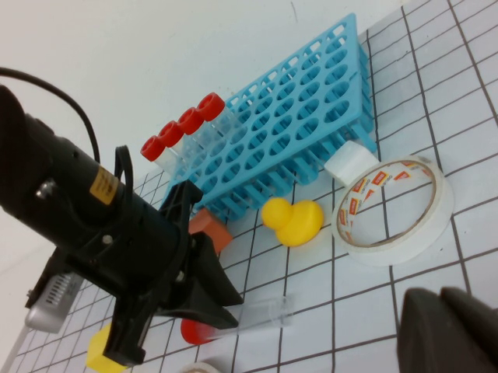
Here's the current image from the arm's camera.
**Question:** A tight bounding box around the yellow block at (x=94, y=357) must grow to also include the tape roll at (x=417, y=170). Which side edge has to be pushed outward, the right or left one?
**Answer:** Right

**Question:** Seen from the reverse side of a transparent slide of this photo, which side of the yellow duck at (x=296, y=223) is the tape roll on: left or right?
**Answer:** Left

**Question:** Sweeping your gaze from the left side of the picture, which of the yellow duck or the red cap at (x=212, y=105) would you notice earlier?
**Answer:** The red cap

